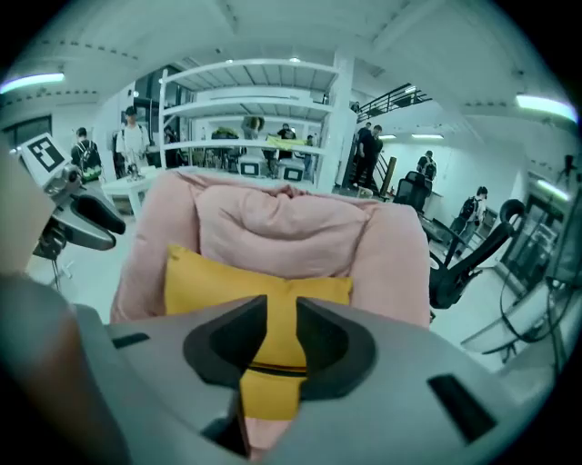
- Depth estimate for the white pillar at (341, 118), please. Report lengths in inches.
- 50.9 in
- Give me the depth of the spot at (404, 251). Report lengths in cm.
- 21.4 cm
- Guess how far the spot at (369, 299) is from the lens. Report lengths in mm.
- 229 mm
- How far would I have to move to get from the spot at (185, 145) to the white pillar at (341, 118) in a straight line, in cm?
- 182.9 cm
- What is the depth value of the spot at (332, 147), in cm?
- 151.4 cm
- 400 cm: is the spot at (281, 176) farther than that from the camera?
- No
